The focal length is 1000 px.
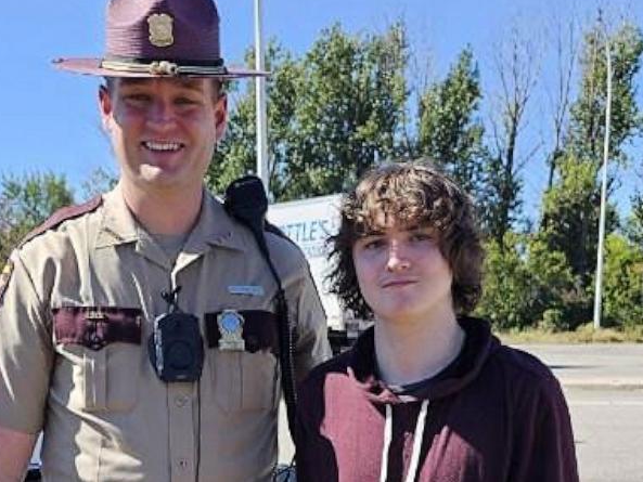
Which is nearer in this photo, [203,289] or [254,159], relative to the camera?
[203,289]

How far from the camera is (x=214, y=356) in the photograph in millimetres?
2115

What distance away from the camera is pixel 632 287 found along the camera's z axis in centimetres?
3025

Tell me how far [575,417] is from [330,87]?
26926 millimetres

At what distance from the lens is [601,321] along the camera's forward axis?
30294mm

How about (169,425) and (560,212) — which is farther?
(560,212)

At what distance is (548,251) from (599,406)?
2134cm

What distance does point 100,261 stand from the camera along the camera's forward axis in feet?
6.98

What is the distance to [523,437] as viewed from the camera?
190 cm

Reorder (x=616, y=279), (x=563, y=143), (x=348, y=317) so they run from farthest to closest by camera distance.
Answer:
(x=563, y=143), (x=616, y=279), (x=348, y=317)

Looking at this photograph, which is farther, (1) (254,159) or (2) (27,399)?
(1) (254,159)

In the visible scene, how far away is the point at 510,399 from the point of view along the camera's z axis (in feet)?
6.30

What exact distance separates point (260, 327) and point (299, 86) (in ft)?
115

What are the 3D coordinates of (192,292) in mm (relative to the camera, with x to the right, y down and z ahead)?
(-278, 112, 2151)

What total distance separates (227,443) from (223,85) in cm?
79

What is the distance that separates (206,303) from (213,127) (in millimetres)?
390

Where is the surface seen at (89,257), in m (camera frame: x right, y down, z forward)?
(-0.49, 0.03, 2.13)

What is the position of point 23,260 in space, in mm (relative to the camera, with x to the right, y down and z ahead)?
(-635, 42, 2125)

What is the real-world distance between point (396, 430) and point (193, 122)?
77 cm

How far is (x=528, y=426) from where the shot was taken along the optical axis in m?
1.90

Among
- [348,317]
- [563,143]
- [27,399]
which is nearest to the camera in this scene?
[27,399]

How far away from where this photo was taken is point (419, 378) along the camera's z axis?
2.04m

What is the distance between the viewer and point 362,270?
6.93 ft
